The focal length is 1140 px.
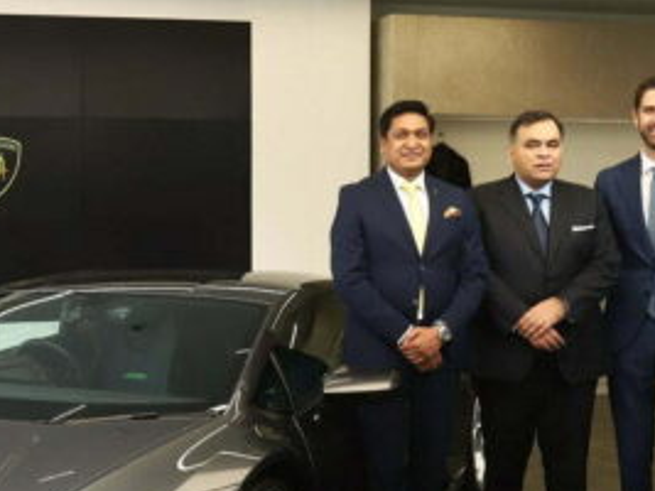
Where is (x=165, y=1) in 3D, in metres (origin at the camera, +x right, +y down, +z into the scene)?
(-1.07, -1.61, 7.54)

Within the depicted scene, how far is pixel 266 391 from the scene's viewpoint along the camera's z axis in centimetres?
306

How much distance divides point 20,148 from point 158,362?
14.5ft

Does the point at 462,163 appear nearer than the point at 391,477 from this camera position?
No

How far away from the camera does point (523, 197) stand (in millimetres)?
3841

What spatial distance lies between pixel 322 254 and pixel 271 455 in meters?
5.06

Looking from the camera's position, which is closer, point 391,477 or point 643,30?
point 391,477

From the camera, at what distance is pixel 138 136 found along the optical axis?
749 centimetres

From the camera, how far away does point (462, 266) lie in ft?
11.9

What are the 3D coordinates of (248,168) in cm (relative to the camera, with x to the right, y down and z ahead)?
(-54, -52, 777)

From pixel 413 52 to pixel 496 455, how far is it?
4.74 m

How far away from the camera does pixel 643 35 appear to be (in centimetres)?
898

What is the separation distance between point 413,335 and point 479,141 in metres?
5.83

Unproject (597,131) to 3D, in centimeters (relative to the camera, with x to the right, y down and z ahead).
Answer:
(208, -89, 942)

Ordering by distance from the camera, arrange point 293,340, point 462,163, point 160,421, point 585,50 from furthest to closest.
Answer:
point 585,50
point 462,163
point 293,340
point 160,421

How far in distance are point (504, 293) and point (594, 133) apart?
19.7 feet

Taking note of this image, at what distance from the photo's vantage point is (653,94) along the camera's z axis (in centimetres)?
385

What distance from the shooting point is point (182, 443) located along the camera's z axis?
2.69 m

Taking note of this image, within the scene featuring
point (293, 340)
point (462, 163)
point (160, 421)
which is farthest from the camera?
point (462, 163)

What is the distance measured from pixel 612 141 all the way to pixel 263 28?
127 inches

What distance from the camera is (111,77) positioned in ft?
24.3

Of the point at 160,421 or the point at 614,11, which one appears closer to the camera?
the point at 160,421

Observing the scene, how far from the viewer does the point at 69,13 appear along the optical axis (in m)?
7.29
